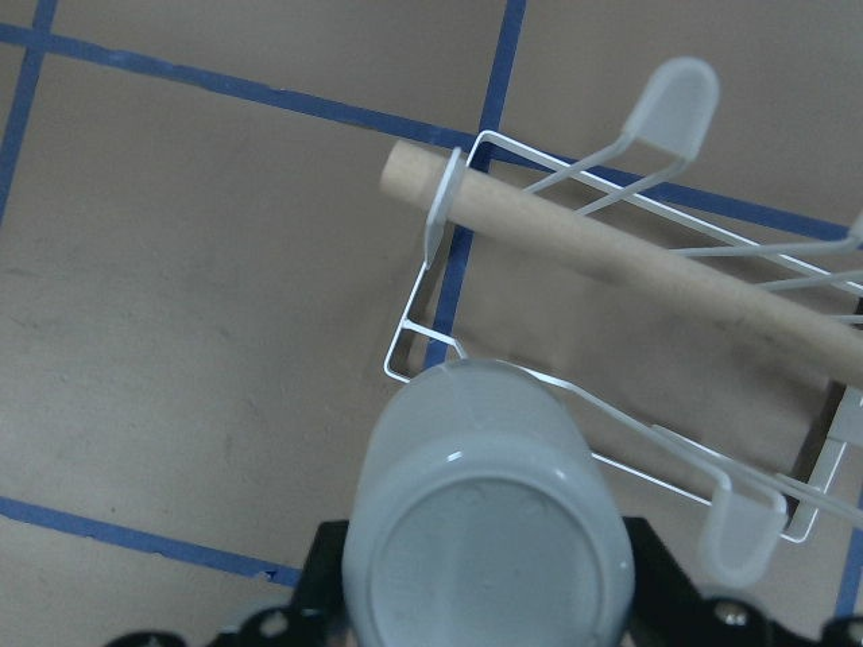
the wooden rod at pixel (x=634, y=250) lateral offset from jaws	Right 36 mm.
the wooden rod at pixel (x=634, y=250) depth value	151 mm.
